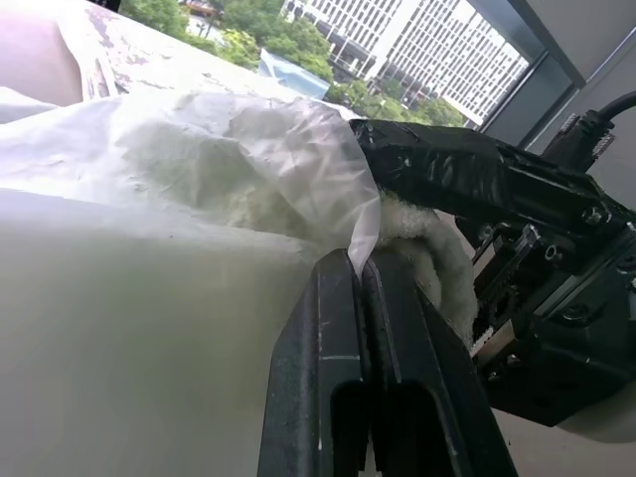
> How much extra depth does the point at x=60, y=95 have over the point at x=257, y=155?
0.168 m
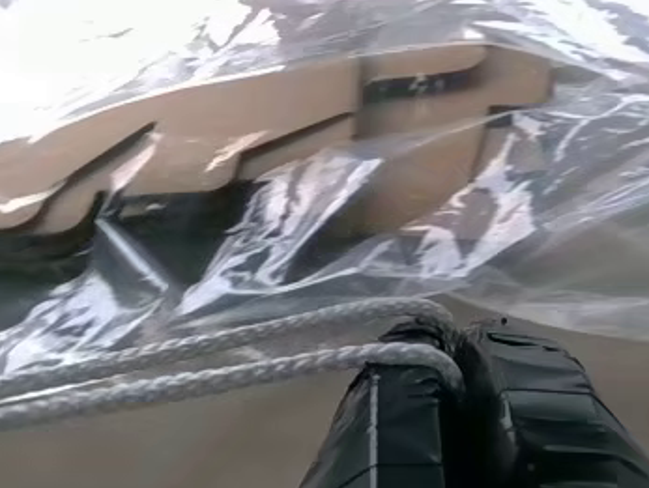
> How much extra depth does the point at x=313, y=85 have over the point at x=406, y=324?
0.100 m
